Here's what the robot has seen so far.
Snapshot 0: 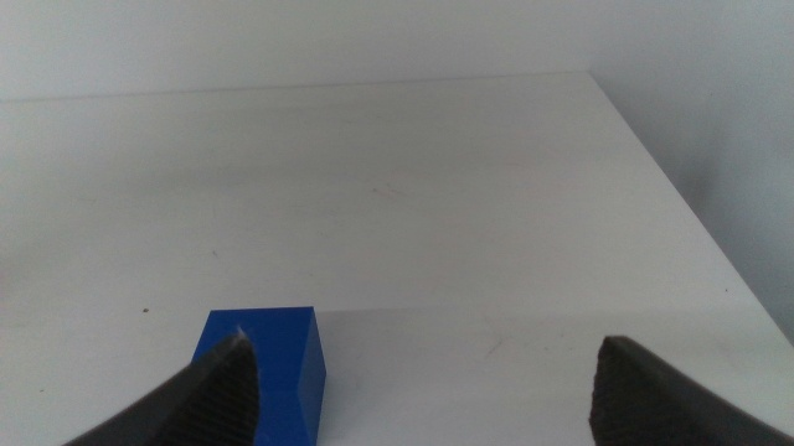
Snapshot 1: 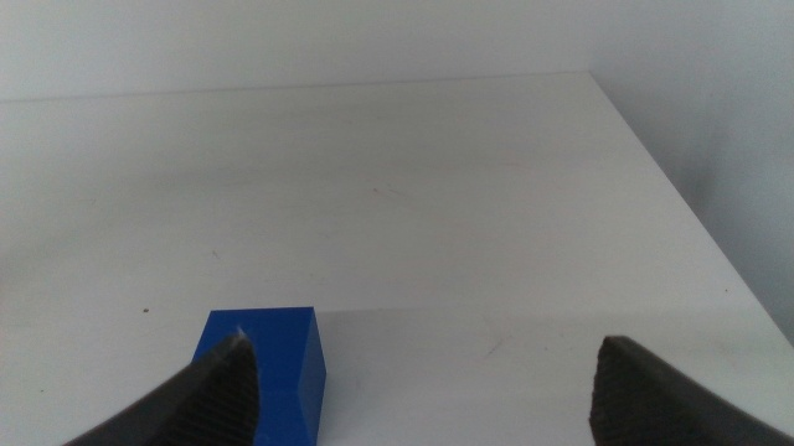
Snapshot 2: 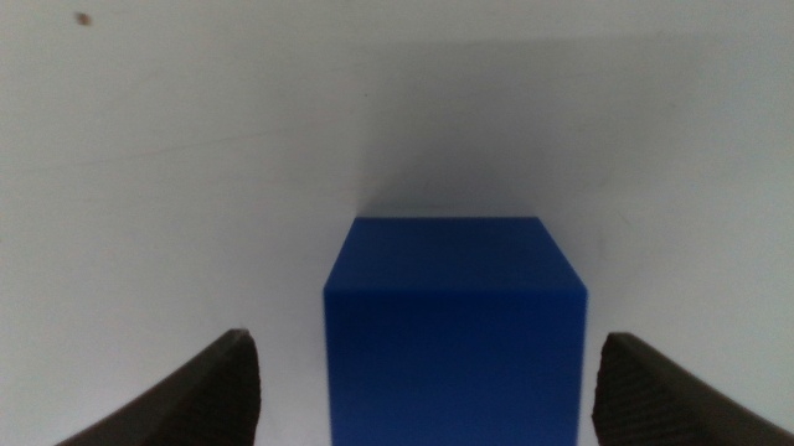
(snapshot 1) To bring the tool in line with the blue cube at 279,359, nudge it left.
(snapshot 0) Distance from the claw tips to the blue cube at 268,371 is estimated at 15.0 centimeters.
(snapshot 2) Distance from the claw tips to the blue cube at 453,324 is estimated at 1.2 centimeters.
